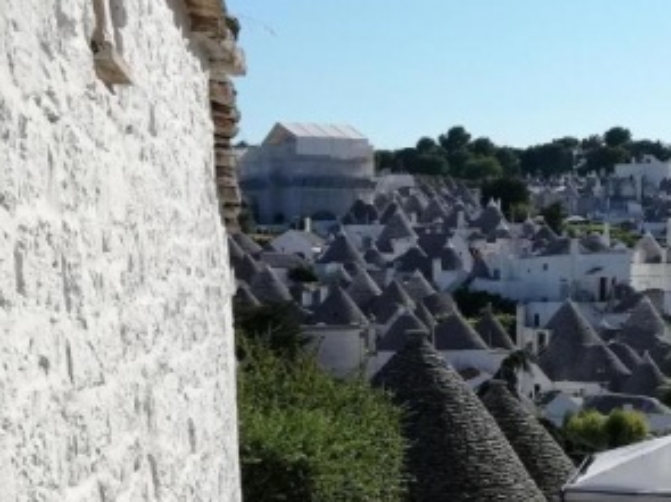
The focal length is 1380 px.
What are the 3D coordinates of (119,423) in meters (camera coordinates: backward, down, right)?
(-3.82, 0.47, -0.58)

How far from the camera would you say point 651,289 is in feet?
171

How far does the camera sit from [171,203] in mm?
4978

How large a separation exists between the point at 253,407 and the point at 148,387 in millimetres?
9993

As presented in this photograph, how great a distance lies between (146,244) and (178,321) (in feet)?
2.18

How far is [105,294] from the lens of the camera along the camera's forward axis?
3.72 metres

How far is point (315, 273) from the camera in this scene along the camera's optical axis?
50.2 m

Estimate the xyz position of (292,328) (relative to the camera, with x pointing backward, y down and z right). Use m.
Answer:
(-22.39, 1.24, -0.68)

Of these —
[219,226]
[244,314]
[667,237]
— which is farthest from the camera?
[667,237]

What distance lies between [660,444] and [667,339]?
28342 millimetres

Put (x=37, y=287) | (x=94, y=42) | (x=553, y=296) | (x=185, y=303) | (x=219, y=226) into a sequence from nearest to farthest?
(x=37, y=287)
(x=94, y=42)
(x=185, y=303)
(x=219, y=226)
(x=553, y=296)

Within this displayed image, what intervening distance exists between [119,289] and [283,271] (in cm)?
4276

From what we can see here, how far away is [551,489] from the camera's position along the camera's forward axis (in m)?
16.8

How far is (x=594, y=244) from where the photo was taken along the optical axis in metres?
56.7

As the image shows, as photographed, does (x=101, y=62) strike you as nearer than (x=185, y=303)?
Yes

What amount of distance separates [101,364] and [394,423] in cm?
1175

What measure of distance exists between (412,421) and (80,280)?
1307 centimetres

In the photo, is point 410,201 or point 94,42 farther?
point 410,201

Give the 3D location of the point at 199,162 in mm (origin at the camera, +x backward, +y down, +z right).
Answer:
(-5810, -363, -554)

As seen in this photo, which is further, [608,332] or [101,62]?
[608,332]

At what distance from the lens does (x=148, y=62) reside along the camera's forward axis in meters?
4.65

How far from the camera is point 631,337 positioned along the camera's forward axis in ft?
129

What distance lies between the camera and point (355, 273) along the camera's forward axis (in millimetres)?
46702
